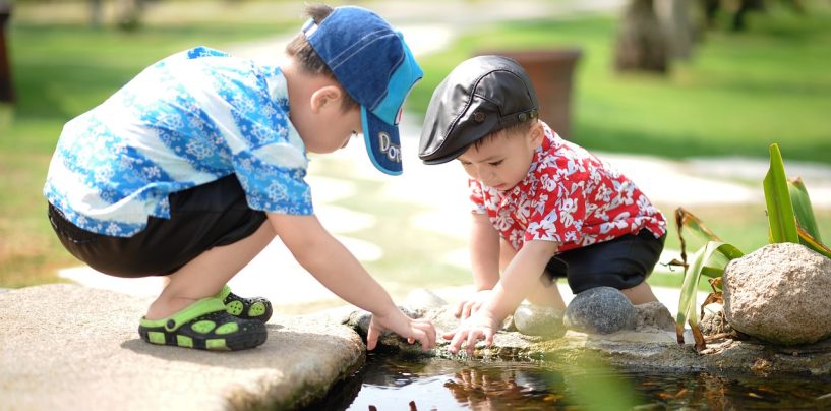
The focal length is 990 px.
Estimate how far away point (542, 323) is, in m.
2.891
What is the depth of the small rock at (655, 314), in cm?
293.2
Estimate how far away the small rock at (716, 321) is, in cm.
286.0
